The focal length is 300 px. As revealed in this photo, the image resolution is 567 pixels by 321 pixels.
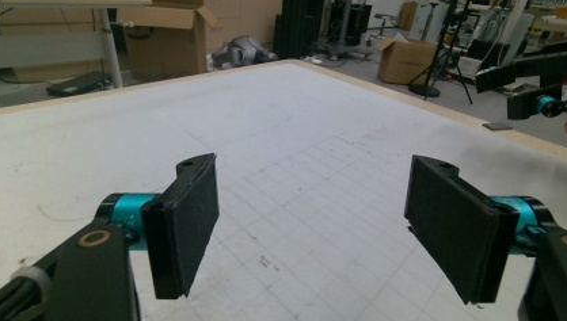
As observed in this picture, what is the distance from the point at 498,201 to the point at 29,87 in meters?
2.56

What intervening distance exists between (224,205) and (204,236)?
15.0cm

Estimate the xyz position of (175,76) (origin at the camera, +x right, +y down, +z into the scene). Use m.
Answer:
(-0.822, -0.643, 2.243)

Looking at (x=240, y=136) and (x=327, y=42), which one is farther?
(x=327, y=42)

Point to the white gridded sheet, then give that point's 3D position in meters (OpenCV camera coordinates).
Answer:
(301, 133), at (0.022, -0.032, 0.351)

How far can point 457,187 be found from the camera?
78 mm

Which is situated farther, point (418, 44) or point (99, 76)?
point (418, 44)

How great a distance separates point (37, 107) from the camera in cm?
35.1

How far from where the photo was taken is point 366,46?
382.7cm

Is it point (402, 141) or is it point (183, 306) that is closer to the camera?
point (183, 306)

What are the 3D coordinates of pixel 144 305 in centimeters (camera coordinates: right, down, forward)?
(-7.6, 8.0, 16.1)

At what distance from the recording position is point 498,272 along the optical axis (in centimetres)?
6.8

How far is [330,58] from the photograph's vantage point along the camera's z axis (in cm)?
331.7

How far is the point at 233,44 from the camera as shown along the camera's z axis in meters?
2.48

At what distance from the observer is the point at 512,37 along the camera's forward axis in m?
2.81

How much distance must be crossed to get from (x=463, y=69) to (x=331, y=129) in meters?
3.04

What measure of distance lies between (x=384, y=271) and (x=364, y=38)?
431.9cm

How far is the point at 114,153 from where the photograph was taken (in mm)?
282
